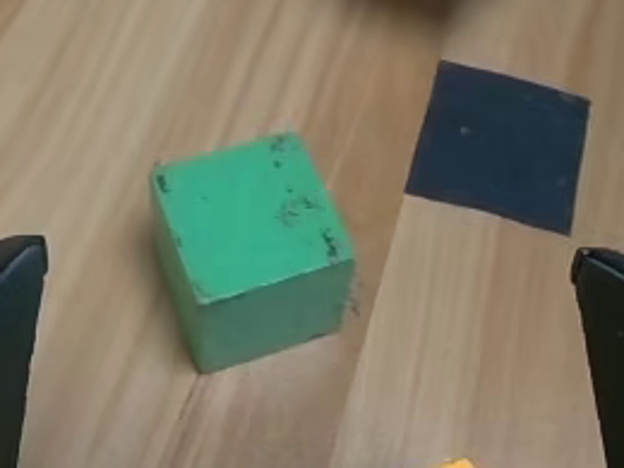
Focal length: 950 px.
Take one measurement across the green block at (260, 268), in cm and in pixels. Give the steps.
Physical size ≈ 5.2 cm
Edge pixels: (223, 150), (286, 347)
Size in pixels = √((286 − 223)² + (347 − 150)²) = 207 px
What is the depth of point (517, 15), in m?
0.312
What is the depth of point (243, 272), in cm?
21.4
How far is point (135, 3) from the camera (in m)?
0.311
